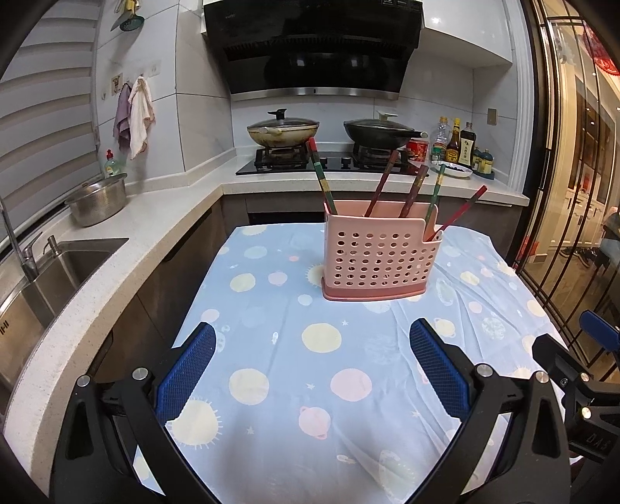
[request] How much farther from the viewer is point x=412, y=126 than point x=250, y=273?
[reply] Around 702 millimeters
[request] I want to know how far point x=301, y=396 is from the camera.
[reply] Around 237 millimeters
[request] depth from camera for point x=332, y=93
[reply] Around 1025 millimeters
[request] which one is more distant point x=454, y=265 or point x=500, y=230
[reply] Point x=500, y=230
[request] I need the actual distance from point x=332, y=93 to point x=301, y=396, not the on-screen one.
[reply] Around 1257 millimeters
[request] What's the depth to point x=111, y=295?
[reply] Around 283 millimeters
